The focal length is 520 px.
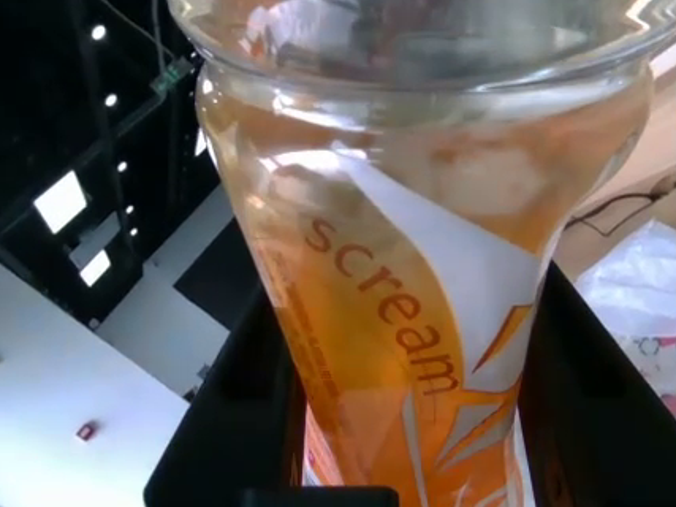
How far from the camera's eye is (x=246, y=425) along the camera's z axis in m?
0.077

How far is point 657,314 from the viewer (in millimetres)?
480

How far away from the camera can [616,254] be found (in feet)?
1.706

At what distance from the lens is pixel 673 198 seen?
61.1 centimetres

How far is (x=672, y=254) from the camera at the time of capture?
0.459 meters

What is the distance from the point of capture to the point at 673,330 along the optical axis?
46.1 cm

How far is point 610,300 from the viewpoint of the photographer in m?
0.537
